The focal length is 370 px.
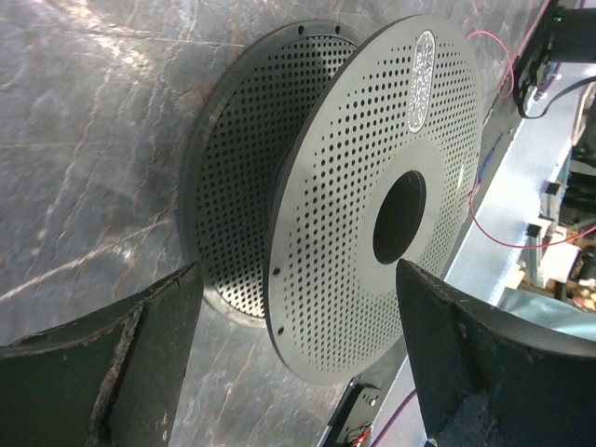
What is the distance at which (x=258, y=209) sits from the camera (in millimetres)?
206

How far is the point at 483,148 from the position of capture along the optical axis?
455mm

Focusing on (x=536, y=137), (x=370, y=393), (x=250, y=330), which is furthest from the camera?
(x=536, y=137)

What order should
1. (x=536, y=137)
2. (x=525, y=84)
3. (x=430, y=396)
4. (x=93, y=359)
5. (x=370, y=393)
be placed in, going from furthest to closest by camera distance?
(x=536, y=137) > (x=525, y=84) > (x=370, y=393) > (x=430, y=396) > (x=93, y=359)

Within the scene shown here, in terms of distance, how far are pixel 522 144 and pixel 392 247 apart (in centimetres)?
49.2

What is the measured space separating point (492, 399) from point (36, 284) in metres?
0.16

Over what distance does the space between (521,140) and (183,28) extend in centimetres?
57.5

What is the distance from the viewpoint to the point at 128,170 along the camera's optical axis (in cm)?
15.1

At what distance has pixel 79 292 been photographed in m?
0.15

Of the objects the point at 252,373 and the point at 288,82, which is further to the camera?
the point at 252,373

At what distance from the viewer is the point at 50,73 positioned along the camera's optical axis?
12.2cm

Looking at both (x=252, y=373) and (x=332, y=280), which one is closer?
(x=332, y=280)

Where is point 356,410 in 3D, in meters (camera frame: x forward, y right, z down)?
(0.399, 0.058, 0.205)

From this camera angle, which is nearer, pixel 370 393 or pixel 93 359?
pixel 93 359

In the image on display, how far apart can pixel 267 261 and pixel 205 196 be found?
0.07 meters

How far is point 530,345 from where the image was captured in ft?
0.21

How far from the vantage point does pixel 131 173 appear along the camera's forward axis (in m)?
0.15

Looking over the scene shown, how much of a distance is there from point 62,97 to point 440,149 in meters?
0.18

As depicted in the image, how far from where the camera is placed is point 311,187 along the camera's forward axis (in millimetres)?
137

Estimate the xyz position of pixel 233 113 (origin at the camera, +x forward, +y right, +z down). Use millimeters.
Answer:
(174, -34, -53)

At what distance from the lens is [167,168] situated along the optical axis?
0.534ft

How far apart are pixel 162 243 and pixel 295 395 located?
20.5 centimetres

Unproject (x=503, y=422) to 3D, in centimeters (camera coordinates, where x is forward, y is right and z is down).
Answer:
(7.2, 4.0, 3.9)
